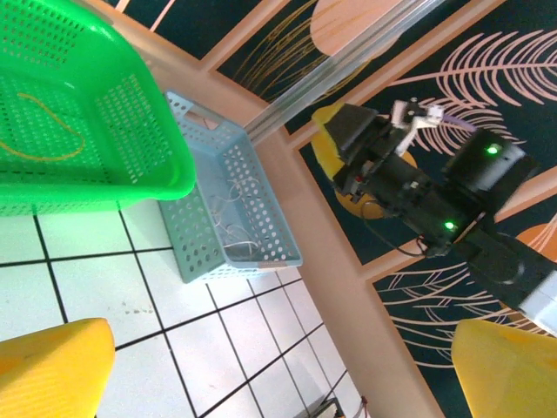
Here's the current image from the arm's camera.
Measured along the approach axis, the fingertips are short of the green basket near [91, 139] by 36.8cm.
To line the gripper up with the green basket, it needs to move 24.4cm left.
